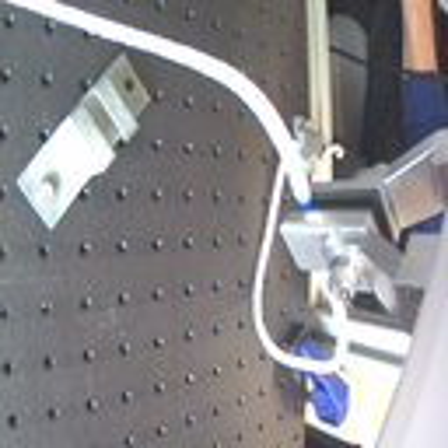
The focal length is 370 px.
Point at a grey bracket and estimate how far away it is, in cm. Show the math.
Pixel: (82, 148)
Endpoints: (31, 209), (139, 80)
Apparent size = √((139 - 31)² + (209 - 80)²) = 168 px
Actual size ≈ 9.1 cm
Distance = focal length · actual size / apparent size = 370 · 9.1 / 168 = 20.0 cm
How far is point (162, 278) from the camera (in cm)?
25.0
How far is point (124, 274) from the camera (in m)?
0.232
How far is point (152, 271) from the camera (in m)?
0.245
